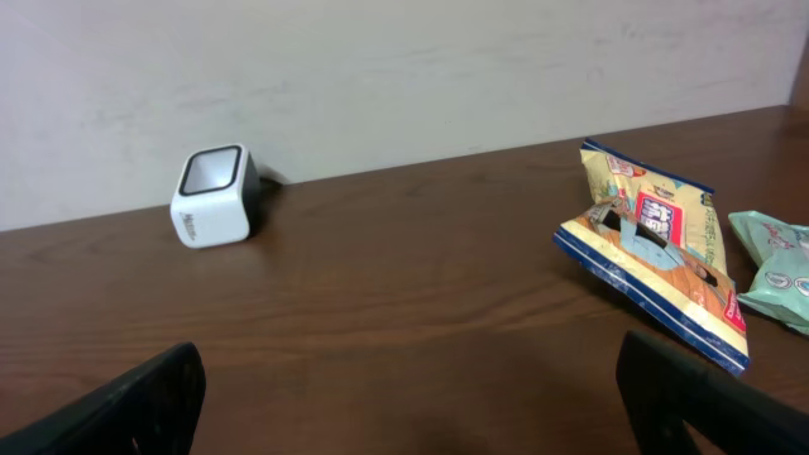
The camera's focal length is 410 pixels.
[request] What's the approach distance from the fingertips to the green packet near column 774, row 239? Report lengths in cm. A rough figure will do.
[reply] About 20 cm.
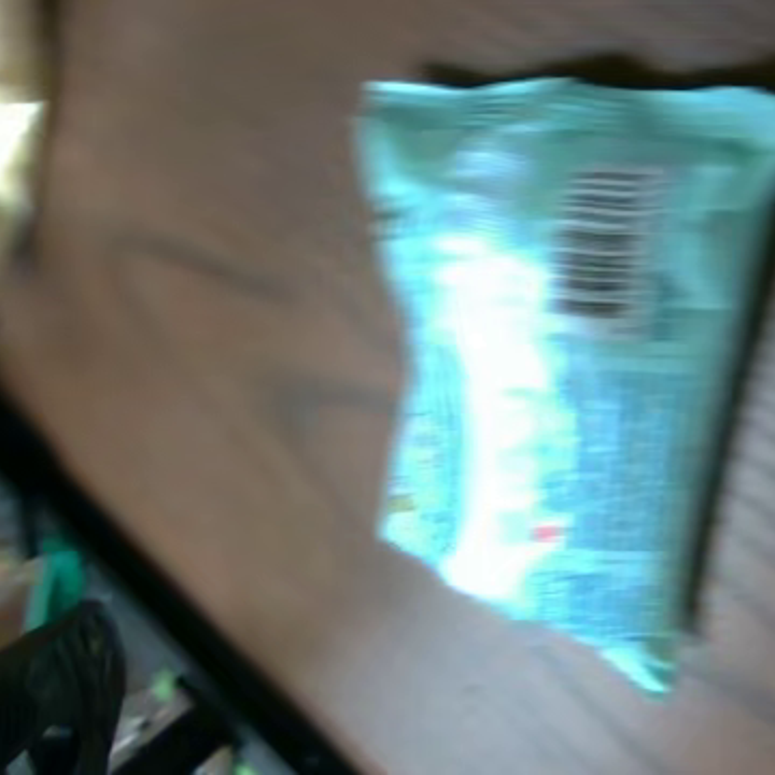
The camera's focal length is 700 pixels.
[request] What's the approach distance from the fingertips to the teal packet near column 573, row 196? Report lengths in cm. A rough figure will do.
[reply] About 5 cm.
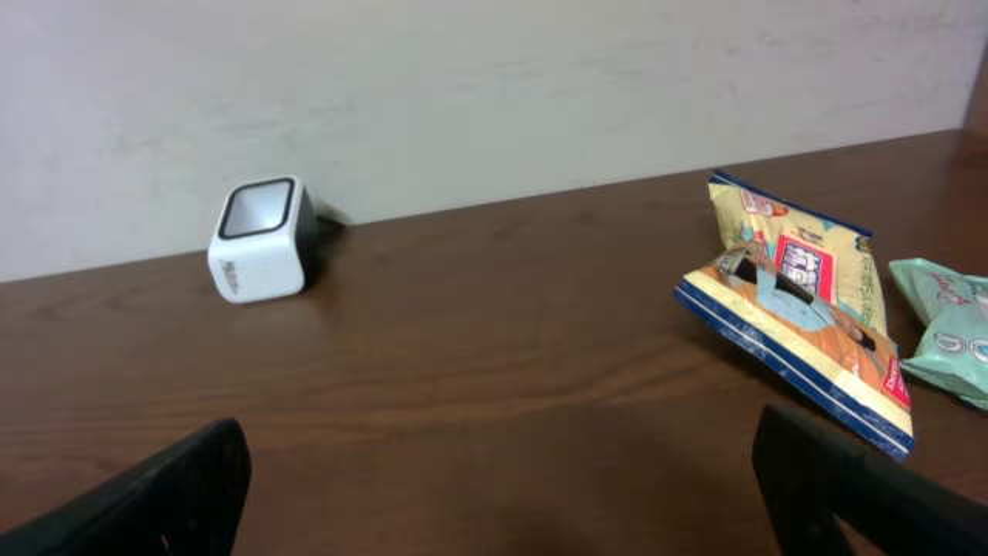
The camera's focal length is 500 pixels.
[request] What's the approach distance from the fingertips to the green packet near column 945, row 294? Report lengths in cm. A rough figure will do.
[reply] About 20 cm.
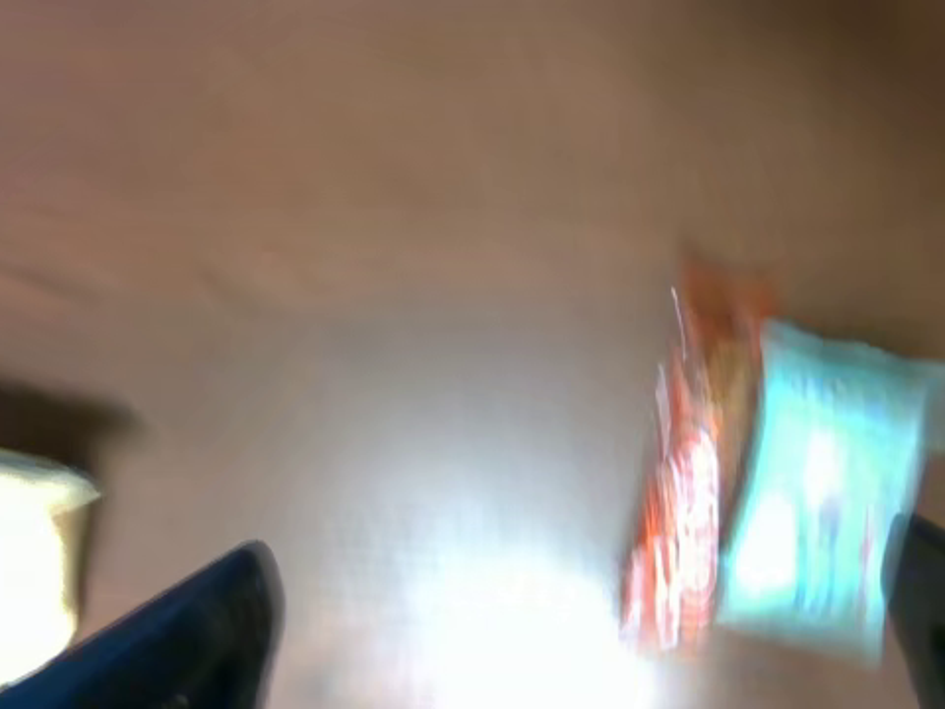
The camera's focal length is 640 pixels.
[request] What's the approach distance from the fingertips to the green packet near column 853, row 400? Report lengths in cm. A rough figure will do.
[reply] About 19 cm.
